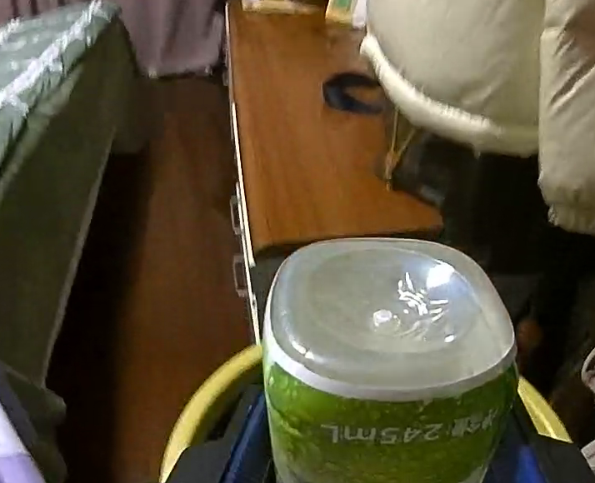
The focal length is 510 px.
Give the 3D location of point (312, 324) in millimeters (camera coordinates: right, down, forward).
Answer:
(3, 15, 95)

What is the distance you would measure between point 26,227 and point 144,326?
0.52 m

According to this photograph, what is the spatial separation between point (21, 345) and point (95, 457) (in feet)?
1.17

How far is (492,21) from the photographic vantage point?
28.3 centimetres

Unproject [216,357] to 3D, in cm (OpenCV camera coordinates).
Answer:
(-20.8, 28.8, 125.7)

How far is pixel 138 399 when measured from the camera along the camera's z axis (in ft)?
3.75

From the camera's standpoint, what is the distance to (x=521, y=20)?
268 millimetres

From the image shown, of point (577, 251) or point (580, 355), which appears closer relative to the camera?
point (577, 251)

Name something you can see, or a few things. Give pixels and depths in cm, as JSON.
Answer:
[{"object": "green-and-white drink bottle", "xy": [387, 401], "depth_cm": 8.1}, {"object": "wooden desk", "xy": [312, 143], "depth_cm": 82.3}]

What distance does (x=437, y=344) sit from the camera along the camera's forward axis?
90mm

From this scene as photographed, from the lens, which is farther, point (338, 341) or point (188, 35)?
point (188, 35)

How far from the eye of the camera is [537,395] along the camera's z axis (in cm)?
28.4

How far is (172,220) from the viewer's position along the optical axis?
5.665 feet

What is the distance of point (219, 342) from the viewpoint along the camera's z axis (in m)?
1.30

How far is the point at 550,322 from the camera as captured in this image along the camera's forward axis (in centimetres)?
52.3

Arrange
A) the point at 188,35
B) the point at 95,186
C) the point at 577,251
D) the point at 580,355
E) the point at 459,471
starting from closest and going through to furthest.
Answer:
the point at 459,471 < the point at 577,251 < the point at 580,355 < the point at 95,186 < the point at 188,35

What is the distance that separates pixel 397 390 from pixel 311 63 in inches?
46.14

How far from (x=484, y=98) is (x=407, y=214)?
0.35 m
